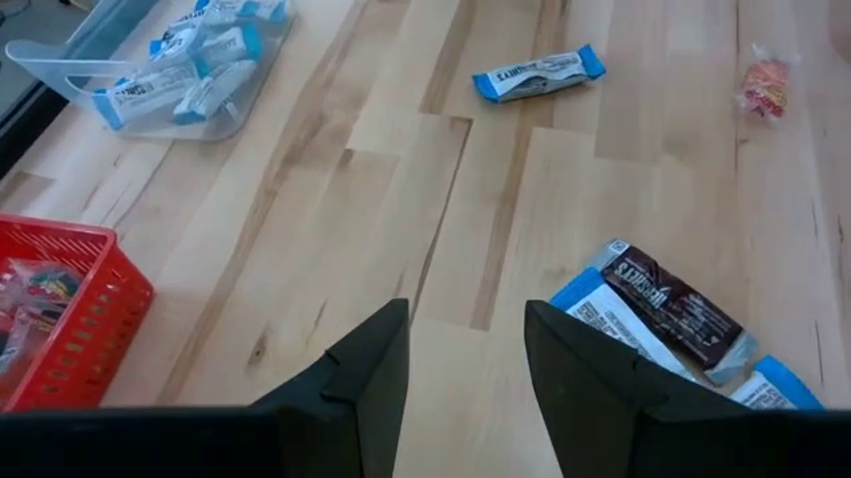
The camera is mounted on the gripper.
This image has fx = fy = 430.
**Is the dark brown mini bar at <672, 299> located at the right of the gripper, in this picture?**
Yes.

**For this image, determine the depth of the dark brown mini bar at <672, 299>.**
Approx. 22.7 centimetres.

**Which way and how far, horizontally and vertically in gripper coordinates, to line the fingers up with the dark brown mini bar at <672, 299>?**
Right 11.8 centimetres, down 5.0 centimetres.

